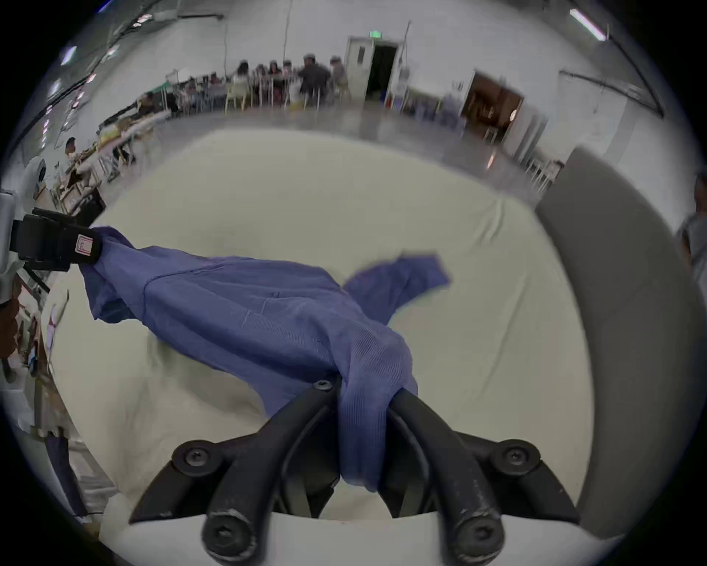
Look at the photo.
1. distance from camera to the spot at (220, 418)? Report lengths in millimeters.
roughly 219 mm
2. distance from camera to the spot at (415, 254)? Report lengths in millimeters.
roughly 436 mm
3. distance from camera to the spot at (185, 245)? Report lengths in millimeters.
roughly 371 mm
